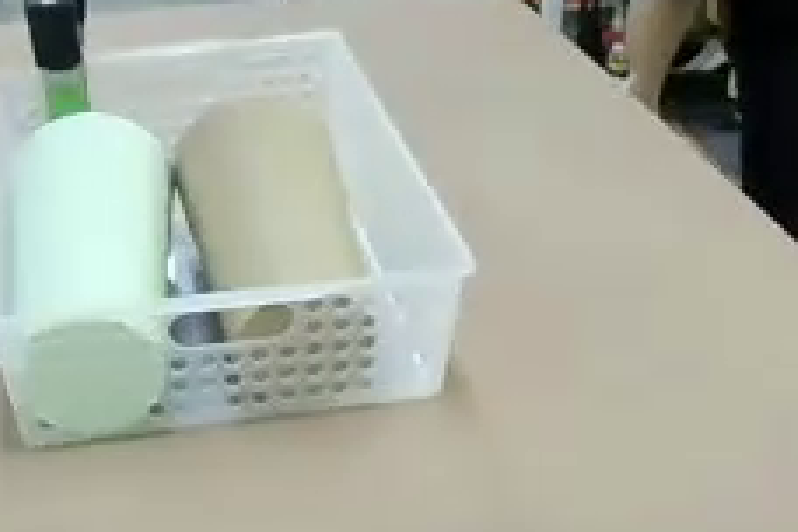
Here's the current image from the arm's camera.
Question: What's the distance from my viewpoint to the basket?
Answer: ~55.2 cm.

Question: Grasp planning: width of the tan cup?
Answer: ~7.3 cm.

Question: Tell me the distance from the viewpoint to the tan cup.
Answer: ~58.8 cm.

